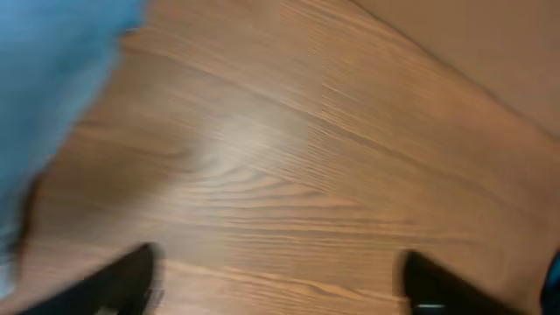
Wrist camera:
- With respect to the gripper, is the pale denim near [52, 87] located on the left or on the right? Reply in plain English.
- With respect to the fingers, the pale denim near [52, 87] is located on the left.
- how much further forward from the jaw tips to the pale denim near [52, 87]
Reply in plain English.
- Ignoring sideways offset, the pale denim near [52, 87] is ahead of the fingertips along the gripper's pointing direction by 165 mm.
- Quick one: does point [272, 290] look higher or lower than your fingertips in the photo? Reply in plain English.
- In the photo, point [272, 290] appears lower than the fingertips.
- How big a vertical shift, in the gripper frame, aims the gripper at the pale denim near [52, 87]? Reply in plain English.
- In tool coordinates, the vertical delta from the gripper's pointing axis to the pale denim near [52, 87] is 21 mm up.
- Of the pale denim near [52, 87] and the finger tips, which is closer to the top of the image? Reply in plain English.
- The pale denim near [52, 87] is closer to the top edge than the finger tips.
